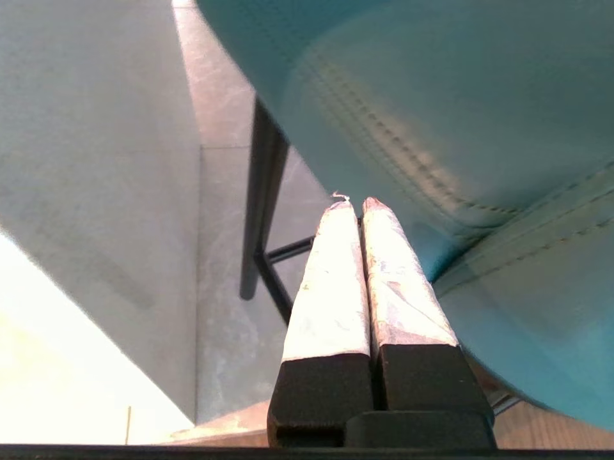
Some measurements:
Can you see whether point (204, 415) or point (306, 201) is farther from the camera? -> point (306, 201)
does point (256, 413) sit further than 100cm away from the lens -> no
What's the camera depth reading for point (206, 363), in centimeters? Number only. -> 69
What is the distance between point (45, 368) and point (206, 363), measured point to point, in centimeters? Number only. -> 25
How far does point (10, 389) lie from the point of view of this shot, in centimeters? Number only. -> 64
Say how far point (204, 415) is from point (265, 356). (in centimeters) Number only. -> 13
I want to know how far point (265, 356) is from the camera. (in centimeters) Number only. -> 70
